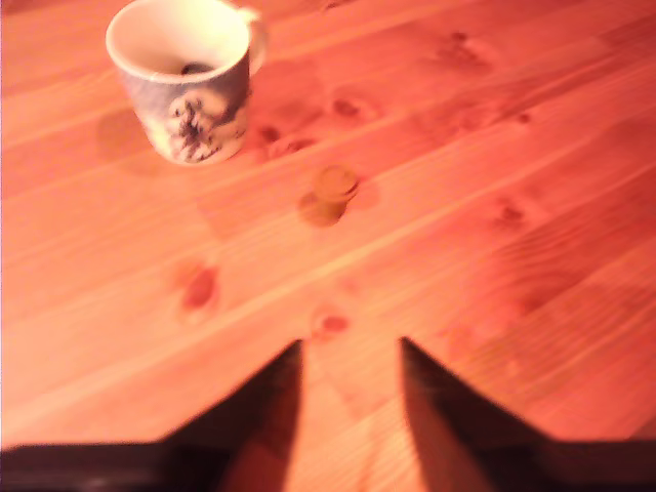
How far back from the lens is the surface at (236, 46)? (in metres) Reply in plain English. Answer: Measured from the camera, the surface at (236, 46) is 0.301 m away.
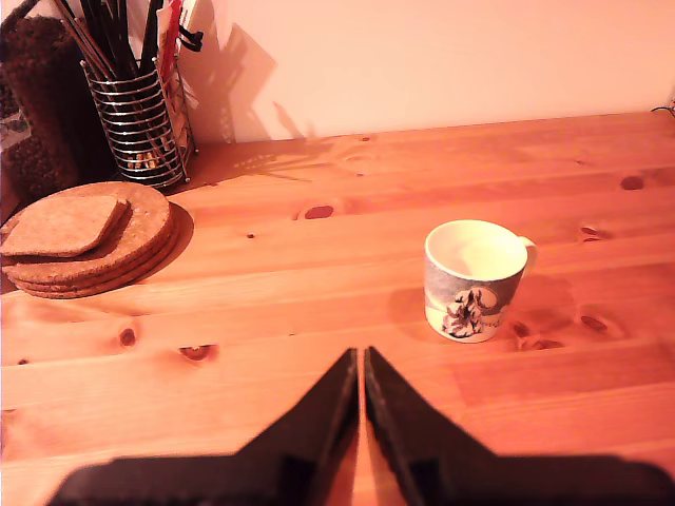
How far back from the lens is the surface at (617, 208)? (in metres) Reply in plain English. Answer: Measured from the camera, the surface at (617, 208) is 0.551 m away.
